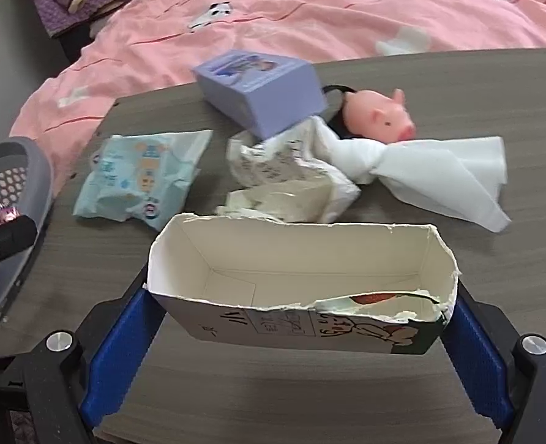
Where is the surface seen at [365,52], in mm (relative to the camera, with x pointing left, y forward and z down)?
(-122, 450, -221)

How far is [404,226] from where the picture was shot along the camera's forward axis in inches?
3.63

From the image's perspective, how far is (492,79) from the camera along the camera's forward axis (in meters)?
0.249

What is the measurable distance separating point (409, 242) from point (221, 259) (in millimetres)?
53

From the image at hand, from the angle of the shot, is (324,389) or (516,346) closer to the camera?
(516,346)

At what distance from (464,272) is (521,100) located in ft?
0.512

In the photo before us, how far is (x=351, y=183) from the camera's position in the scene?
0.196 meters

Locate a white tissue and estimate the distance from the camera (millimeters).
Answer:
(439, 167), 174 millimeters

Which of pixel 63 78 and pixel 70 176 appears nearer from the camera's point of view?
pixel 70 176

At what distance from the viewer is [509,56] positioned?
26.1cm

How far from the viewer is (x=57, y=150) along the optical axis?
0.512 metres

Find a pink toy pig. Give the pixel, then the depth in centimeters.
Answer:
(381, 115), 21.8 centimeters

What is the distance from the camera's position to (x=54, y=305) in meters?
0.223

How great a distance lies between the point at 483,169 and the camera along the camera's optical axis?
6.42 inches

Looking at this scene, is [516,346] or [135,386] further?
[135,386]

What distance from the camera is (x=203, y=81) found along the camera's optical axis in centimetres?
28.2

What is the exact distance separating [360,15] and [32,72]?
5.163 feet

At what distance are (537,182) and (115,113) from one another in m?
0.379

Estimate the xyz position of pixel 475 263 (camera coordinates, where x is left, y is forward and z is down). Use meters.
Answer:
(-0.102, 0.171, 0.024)

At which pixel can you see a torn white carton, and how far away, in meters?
[298,277], 0.103 meters
